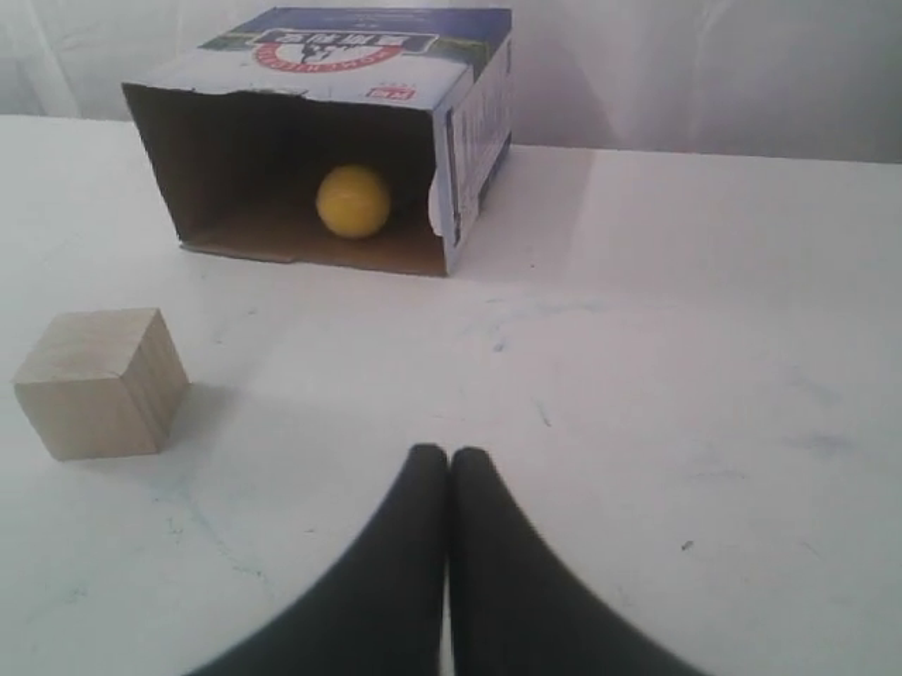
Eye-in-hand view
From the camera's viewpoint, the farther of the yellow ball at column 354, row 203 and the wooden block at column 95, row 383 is the yellow ball.
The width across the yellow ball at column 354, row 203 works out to 0.059 meters.
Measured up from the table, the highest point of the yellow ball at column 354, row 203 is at 0.054 meters.
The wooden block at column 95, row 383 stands 0.065 meters high.
